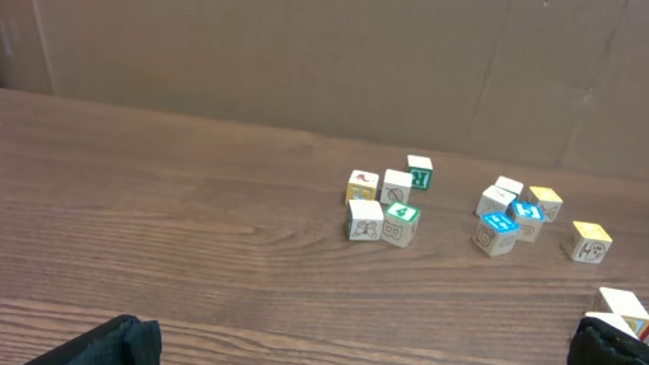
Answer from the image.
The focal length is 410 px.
From the camera's point of view, how much farther is the spot at (26,47) than the spot at (544,78)? Answer in a sentence.
My estimate is 10.1cm.
What's the camera's distance to the spot at (559,276)? Tell me briefly.
38.2cm.
What is the depth value of the spot at (631,364)? Tell me briefly.
About 6.8cm.
distance from camera to the spot at (327,356)? Tell me briefly.
About 28.2cm.
